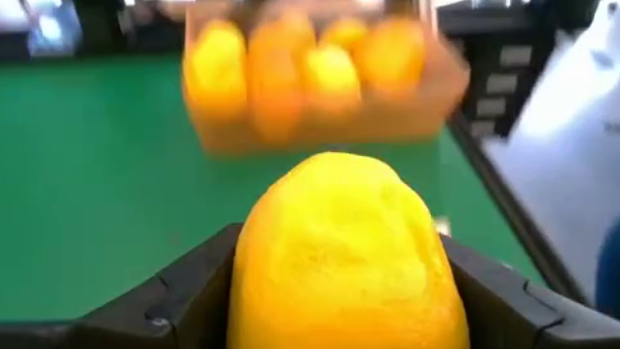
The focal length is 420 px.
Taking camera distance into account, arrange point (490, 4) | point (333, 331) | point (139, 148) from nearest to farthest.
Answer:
point (333, 331) < point (139, 148) < point (490, 4)

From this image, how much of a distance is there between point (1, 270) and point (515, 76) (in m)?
0.64

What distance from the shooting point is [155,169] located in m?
0.36

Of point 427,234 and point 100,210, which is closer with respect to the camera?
point 427,234

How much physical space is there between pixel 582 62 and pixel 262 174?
2.35m

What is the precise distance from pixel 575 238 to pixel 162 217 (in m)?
1.43

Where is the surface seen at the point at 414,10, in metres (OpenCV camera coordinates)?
(0.117, -0.184, 0.469)

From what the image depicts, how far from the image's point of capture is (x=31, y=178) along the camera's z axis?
345mm

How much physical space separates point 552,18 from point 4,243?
67.4 cm

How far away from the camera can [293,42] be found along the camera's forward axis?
396mm

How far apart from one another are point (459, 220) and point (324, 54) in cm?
18.5

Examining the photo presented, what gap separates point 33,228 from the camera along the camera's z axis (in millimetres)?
310

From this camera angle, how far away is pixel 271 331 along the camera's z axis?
67 mm

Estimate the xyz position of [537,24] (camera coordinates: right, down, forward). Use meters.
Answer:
(0.302, -0.199, 0.560)

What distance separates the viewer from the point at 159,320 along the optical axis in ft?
0.19

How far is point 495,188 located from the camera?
36.4 cm

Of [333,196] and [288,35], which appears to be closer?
[333,196]

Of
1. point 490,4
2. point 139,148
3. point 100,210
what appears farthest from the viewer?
point 490,4

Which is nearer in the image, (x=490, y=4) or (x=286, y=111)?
(x=286, y=111)

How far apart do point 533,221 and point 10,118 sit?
49.3cm

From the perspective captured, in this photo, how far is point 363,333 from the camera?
0.06 meters

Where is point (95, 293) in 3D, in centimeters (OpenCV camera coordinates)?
(-14.8, 8.2, 27.8)

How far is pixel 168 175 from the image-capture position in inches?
14.04
